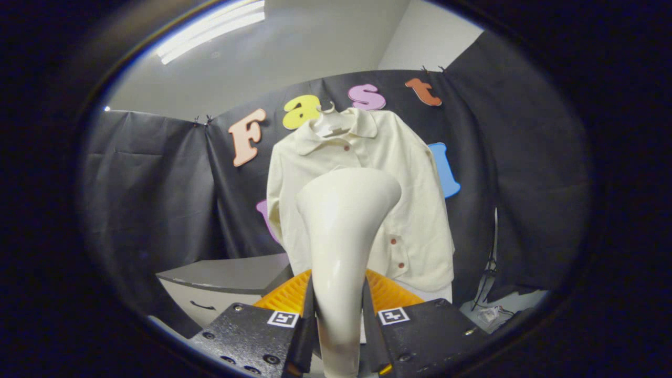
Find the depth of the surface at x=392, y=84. 71.9 centimetres
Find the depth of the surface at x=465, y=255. 62.7 centimetres
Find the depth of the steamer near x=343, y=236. 11.1 centimetres
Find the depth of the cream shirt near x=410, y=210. 33.4 centimetres
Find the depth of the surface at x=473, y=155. 65.4 centimetres
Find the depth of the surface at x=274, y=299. 8.2 centimetres
